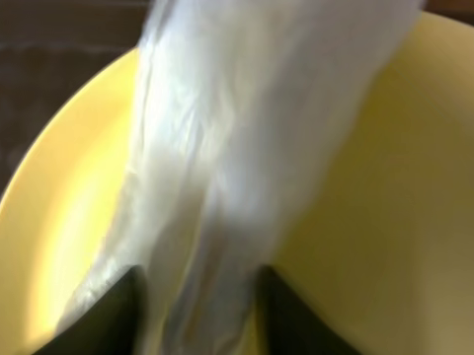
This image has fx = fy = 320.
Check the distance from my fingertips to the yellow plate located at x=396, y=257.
Close to 2.4 in.
